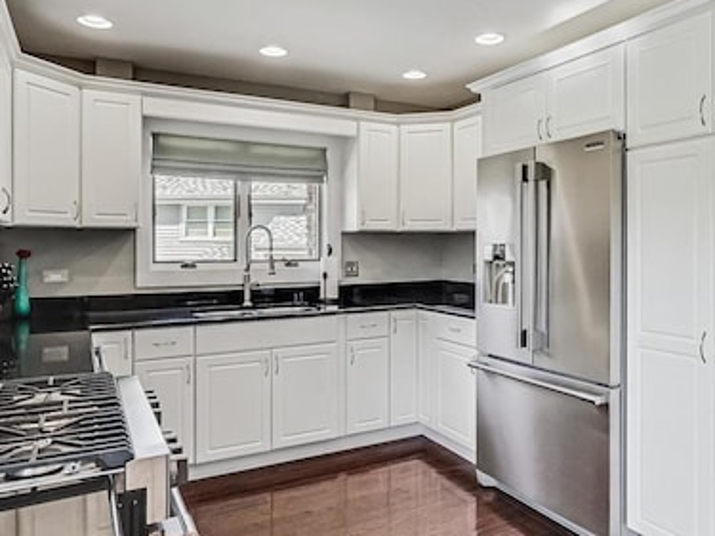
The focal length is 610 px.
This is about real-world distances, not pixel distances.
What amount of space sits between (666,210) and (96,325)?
9.13 feet

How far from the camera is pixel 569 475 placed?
2749mm

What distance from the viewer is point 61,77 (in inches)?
130

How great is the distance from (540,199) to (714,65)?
0.89 meters

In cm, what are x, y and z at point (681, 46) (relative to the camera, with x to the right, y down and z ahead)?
(126, -86, 229)

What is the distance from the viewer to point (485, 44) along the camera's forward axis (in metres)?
3.37

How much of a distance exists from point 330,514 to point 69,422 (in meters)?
1.88

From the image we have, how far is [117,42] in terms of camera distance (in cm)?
339

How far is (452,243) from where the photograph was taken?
15.7 ft

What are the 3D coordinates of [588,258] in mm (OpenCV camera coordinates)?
(995, -43, 2596)

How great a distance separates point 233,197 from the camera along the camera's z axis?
4.19 meters

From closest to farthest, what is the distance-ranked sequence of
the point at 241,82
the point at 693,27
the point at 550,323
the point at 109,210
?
the point at 693,27 < the point at 550,323 < the point at 109,210 < the point at 241,82

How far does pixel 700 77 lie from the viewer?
7.27 feet

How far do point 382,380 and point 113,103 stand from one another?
232 cm

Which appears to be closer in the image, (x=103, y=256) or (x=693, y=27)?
(x=693, y=27)

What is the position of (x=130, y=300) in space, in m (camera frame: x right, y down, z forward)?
(-1.39, 0.19, 3.84)

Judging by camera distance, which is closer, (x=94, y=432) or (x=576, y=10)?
(x=94, y=432)

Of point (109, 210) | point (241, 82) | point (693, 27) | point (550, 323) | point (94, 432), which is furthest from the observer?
point (241, 82)

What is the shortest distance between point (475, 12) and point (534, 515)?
2.46m

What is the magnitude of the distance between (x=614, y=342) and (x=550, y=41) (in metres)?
1.75

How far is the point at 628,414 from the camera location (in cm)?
256

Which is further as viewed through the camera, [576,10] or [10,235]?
[10,235]

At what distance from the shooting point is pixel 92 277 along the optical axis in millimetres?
3742
